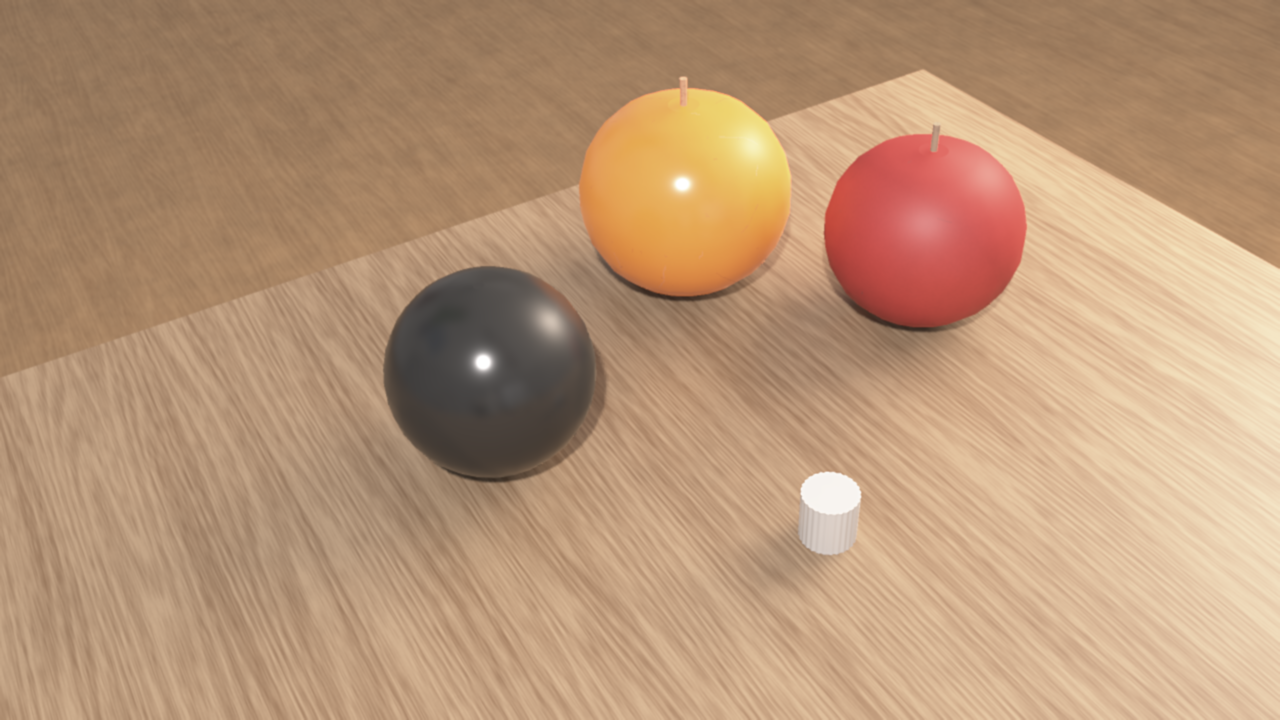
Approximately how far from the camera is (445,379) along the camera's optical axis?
1.199ft

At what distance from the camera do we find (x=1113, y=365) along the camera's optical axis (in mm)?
441

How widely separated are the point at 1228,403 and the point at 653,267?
201 millimetres

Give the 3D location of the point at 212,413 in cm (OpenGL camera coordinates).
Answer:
(-14.9, -1.9, -43.8)

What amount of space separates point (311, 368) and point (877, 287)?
0.669ft

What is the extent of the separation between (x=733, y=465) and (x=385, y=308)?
0.157m

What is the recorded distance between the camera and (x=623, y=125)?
17.65 inches

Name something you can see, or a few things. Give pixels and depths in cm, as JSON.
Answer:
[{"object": "ball", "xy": [489, 371], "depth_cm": 36.4}]

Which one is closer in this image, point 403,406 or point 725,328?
point 403,406

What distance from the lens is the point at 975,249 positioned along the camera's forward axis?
16.52 inches

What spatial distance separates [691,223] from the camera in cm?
43.5

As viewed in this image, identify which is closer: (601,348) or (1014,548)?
(1014,548)

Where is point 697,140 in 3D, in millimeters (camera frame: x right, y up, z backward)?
(20, 76, -435)

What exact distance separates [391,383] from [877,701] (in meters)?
0.168

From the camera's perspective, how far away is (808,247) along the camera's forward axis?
50.4 centimetres

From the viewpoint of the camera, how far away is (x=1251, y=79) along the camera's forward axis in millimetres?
2025

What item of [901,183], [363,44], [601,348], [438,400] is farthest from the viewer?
[363,44]

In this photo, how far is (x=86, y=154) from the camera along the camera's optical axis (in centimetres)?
196.6
